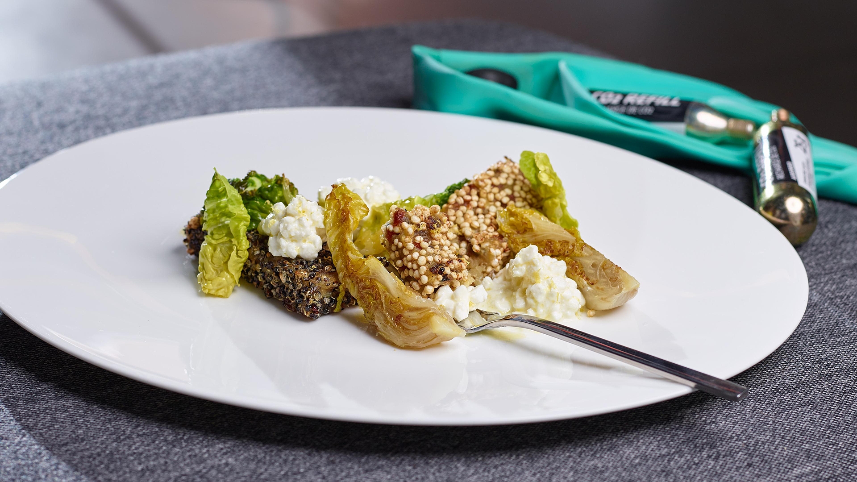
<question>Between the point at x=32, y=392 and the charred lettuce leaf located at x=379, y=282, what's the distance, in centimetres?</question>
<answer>11.6 centimetres</answer>
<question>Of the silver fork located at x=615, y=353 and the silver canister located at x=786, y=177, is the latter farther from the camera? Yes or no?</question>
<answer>Yes</answer>
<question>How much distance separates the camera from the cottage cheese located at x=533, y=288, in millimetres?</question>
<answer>349 millimetres</answer>
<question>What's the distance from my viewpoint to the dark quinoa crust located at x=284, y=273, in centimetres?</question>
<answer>35.3 centimetres</answer>
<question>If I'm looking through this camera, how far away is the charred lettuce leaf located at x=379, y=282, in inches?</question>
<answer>13.6 inches</answer>
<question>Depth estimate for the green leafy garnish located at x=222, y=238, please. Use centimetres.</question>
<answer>36.4 centimetres</answer>
